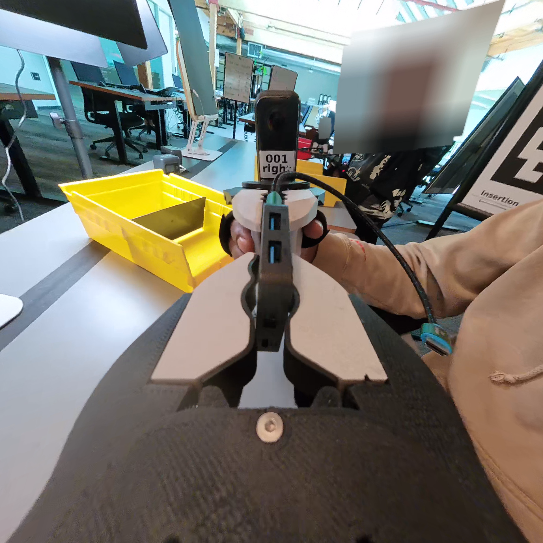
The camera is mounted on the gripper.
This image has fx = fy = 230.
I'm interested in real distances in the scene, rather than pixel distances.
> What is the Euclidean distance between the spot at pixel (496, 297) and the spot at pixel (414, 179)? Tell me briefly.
Somewhere around 0.843 metres.
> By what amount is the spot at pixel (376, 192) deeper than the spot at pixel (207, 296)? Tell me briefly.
0.890 metres.
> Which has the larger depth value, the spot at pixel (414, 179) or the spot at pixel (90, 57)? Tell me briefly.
The spot at pixel (414, 179) is the farther one.
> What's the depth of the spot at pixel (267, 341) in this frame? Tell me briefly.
Looks like 0.113 metres.
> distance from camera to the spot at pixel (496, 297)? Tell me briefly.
0.306 metres, roughly.
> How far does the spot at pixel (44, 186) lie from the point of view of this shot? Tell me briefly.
Roughly 2.059 metres from the viewpoint.
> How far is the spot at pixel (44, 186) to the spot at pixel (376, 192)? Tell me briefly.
Somewhere around 2.758 metres.
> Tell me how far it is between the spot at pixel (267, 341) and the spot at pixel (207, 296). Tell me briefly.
0.040 metres or so.
